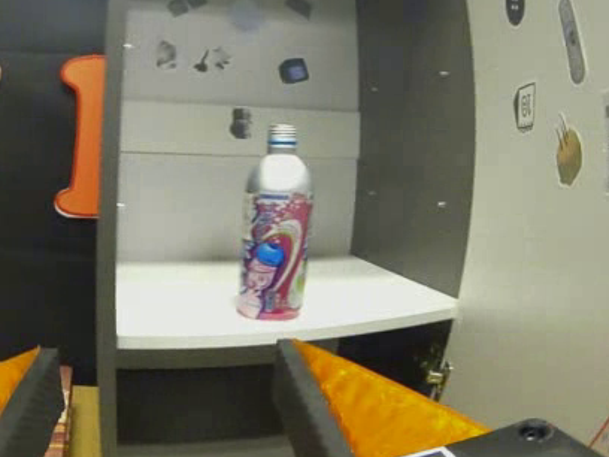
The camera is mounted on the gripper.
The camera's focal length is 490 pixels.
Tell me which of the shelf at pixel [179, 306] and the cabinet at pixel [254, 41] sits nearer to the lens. Of the shelf at pixel [179, 306] and the cabinet at pixel [254, 41], nearest the camera position is the shelf.
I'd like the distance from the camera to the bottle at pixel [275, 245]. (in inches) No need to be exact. Measured from the camera, the bottle at pixel [275, 245] is 16in away.
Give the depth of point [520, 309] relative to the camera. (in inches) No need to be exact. Relative to the camera, point [520, 309] sits at a depth of 16in.
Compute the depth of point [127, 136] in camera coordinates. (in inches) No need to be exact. The camera sees point [127, 136] at a depth of 23in.
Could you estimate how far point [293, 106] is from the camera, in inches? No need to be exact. In camera coordinates, point [293, 106] has a depth of 25in.
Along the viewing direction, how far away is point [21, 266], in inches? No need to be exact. Seen from the camera, point [21, 266] lies at a depth of 27in.
